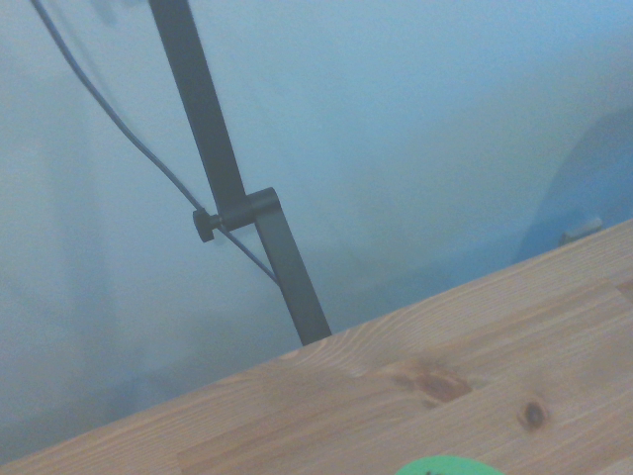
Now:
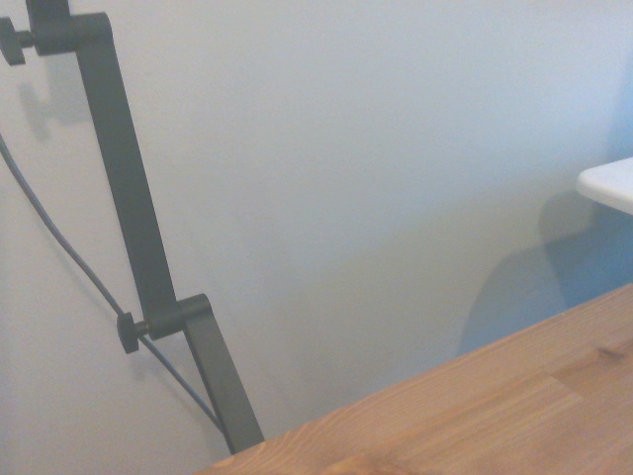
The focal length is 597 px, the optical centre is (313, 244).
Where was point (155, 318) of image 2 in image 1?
[228, 213]
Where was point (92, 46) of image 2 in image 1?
out of view
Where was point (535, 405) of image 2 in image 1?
[594, 317]
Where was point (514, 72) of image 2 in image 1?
out of view
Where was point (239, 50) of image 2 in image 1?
out of view
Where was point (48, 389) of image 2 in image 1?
[139, 252]
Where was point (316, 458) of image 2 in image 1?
[372, 360]
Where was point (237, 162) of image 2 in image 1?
[307, 32]
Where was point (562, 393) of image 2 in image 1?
[624, 305]
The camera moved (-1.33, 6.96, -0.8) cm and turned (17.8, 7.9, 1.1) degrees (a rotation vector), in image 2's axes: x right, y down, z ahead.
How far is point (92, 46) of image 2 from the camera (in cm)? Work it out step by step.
Same point in image 1: out of view, so can't triangulate
Depth by eye ≈ 43.9 cm
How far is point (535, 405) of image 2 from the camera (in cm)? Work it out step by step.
Same point in image 1: (594, 317)
Lens distortion: small
Corrected for the turn = (594, 317) rotated by (-17.8, -7.9, -1.1) degrees = (521, 504)
Shift in y = 504 − 405 = 99 px
Pixels from centre = 504 − 244 = 260 px
Depth = (focal length × move down − pixels from centre × move ahead) ÷ shift = (597 × 6.96 − 260 × (-0.8)) ÷ 99 = (4155.12 − (-208)) ÷ 99 = 4363.12 ÷ 99 = 44.1 cm
